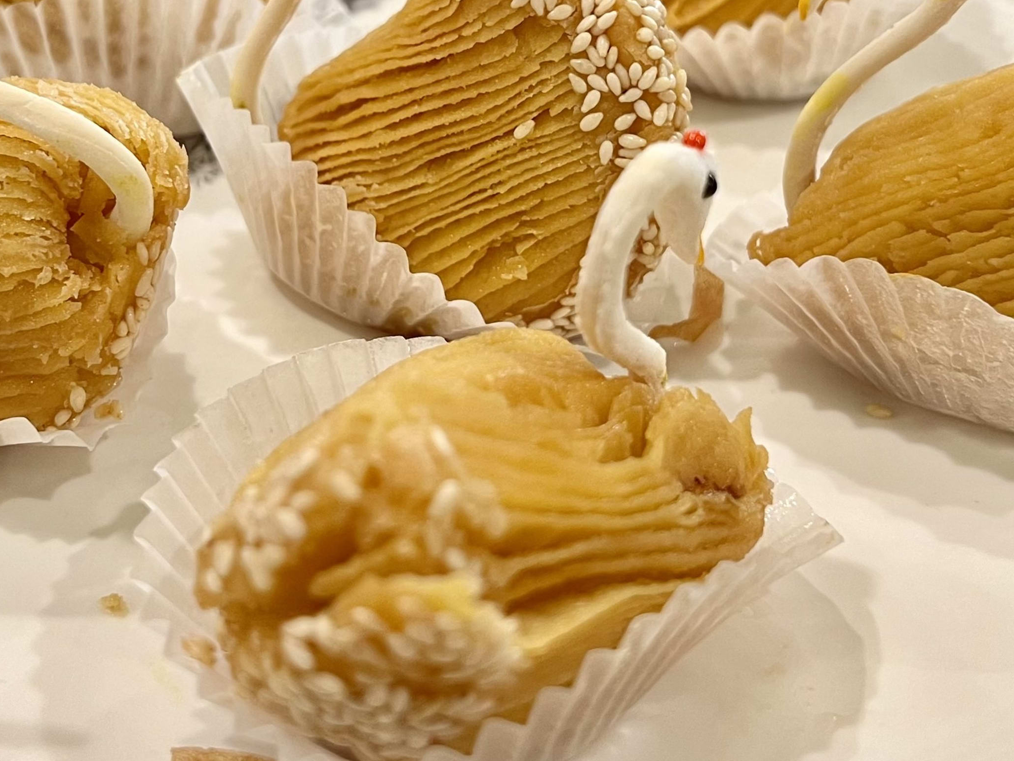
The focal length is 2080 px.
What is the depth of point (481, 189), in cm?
26.0
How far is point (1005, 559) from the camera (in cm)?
23.8
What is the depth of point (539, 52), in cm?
25.9
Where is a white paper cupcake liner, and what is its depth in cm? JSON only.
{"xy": [500, 742], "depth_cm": 20.0}
